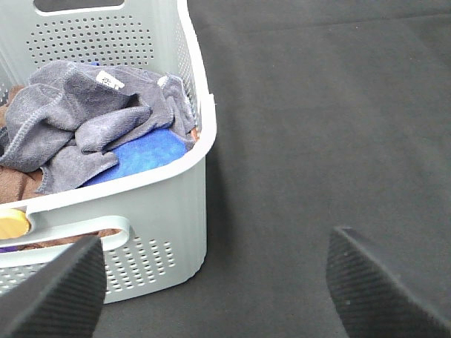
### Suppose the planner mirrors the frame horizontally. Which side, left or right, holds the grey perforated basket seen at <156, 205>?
right

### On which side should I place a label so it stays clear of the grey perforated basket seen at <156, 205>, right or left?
right

